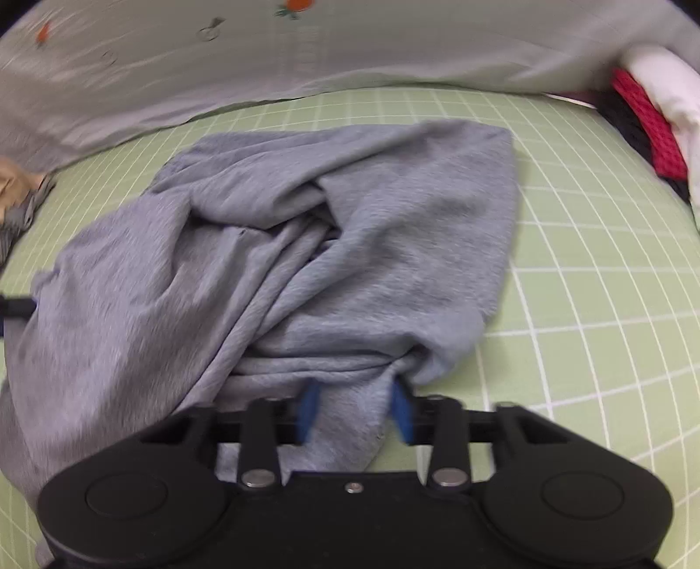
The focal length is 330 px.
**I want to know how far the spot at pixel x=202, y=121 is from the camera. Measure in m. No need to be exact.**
Depth: 0.38 meters.

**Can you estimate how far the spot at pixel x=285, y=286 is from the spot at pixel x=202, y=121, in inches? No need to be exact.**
They're about 16 inches apart.

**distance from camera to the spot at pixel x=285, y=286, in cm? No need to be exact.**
Roughly 15 centimeters.

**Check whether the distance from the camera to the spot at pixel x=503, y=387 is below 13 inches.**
yes

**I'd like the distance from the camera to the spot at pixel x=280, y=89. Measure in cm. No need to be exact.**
Its depth is about 39 centimeters.

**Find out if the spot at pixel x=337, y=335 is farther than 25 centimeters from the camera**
no

